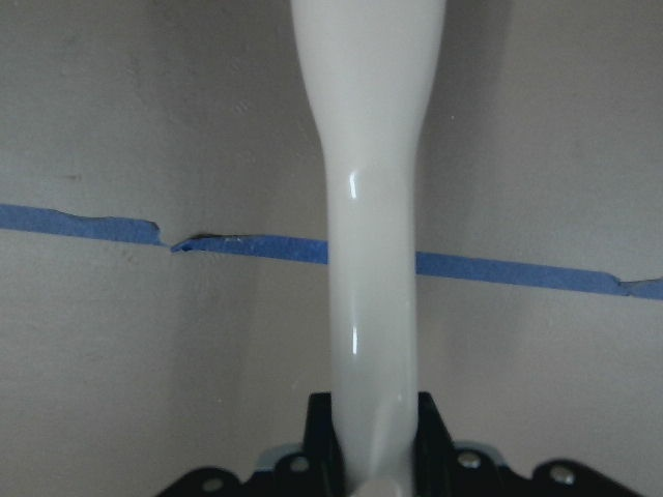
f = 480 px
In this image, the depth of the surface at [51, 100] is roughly 16.8 cm.
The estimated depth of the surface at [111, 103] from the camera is 16.9 cm.
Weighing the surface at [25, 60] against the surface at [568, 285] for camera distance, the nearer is the surface at [25, 60].
